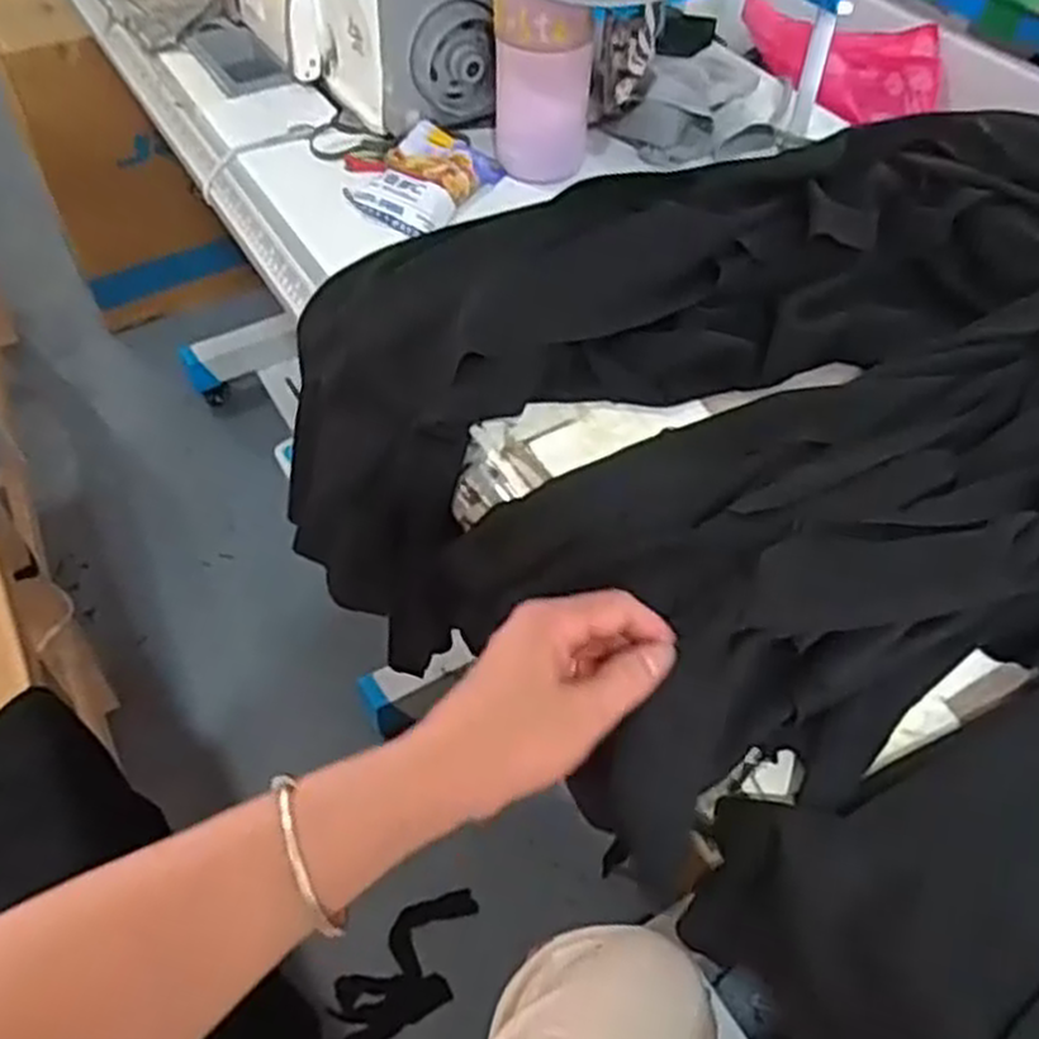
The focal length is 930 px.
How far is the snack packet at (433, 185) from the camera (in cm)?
74.9
